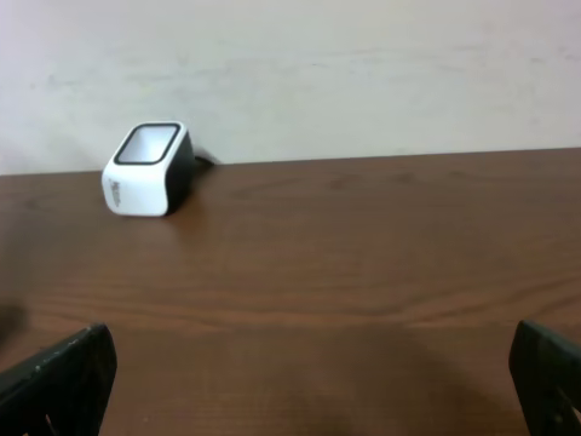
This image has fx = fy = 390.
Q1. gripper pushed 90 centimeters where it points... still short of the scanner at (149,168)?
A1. nope

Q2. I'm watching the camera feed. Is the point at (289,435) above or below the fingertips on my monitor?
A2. In the image, the point at (289,435) is below the fingertips.

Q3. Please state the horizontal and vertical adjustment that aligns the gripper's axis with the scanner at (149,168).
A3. It's 18.8 centimeters to the left and 6.9 centimeters down.

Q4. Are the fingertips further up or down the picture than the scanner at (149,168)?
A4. In the picture, the fingertips appear further down.

